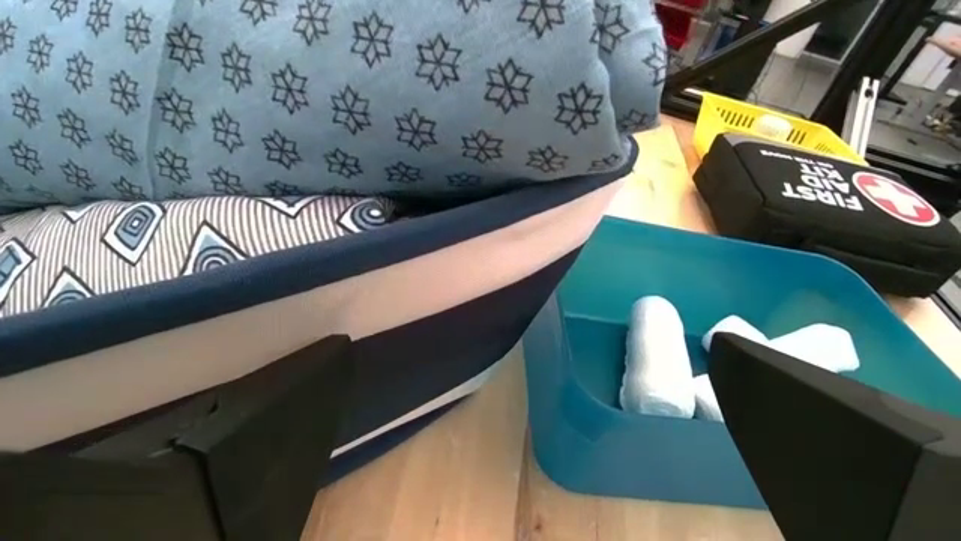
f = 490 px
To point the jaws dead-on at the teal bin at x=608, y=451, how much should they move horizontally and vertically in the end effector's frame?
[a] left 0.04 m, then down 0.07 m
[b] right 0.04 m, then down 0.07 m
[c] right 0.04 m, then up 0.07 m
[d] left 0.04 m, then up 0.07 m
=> b
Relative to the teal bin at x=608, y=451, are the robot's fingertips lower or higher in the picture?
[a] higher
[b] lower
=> a
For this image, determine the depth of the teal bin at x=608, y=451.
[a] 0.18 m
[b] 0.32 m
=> a
